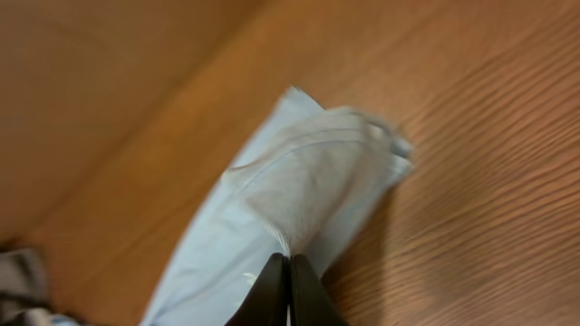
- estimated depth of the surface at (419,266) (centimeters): 33.3
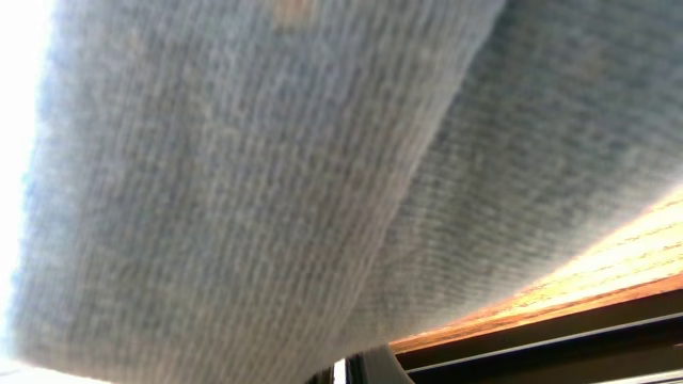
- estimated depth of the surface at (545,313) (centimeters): 10.2
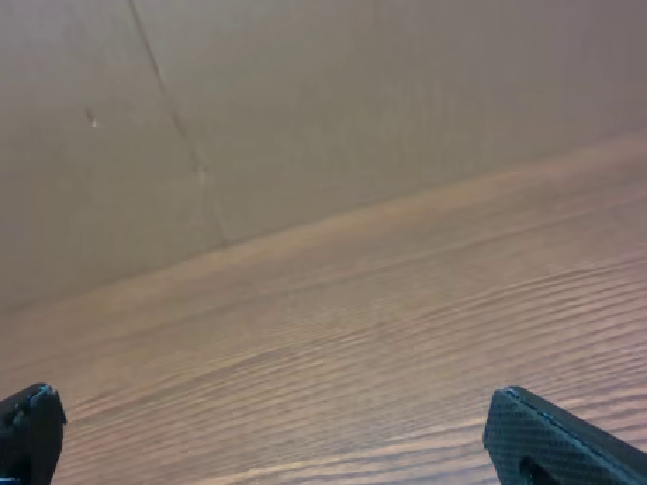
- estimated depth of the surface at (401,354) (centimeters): 36.5
